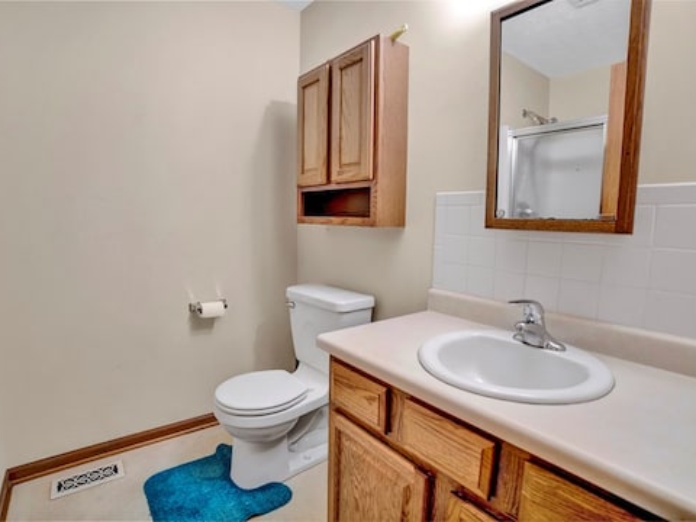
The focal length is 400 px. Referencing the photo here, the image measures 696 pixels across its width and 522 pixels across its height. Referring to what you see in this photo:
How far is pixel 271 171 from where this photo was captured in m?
2.20

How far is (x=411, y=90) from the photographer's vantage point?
5.21 ft

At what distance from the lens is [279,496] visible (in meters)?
1.62

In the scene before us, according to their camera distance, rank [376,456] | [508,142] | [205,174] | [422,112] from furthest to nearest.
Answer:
[205,174] → [422,112] → [508,142] → [376,456]

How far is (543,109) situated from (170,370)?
1934 mm

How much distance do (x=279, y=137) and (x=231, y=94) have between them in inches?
12.7

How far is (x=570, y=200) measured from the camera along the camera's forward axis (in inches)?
44.1

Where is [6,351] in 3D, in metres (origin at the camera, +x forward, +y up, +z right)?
(1.58, -0.37, -1.39)

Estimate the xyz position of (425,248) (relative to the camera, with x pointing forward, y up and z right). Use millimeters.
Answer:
(1591, 48, 301)

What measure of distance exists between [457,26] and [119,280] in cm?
174

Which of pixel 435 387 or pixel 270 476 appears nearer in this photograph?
pixel 435 387

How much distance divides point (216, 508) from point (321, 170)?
144cm

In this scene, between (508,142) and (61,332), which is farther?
(61,332)

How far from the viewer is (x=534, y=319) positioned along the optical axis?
3.71 ft

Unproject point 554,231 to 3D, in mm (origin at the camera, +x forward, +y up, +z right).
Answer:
(1158, 84, 580)

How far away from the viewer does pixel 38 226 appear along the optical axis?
63.5 inches

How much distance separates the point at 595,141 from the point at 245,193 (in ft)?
5.19

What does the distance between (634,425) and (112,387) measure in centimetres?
198

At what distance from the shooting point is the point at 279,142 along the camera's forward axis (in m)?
2.21

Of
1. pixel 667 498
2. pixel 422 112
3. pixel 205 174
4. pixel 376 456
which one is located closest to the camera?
pixel 667 498

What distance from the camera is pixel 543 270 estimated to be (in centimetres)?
123

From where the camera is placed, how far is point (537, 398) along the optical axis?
0.81m

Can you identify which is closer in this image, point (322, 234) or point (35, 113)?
point (35, 113)
